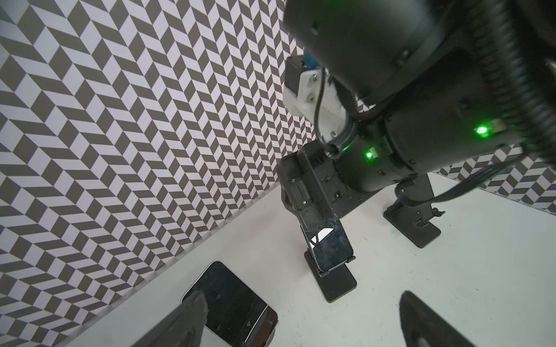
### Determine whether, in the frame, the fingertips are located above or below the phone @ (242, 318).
Above.

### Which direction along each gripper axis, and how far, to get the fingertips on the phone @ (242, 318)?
0.082 meters left; 0.216 meters down; 0.117 meters forward.

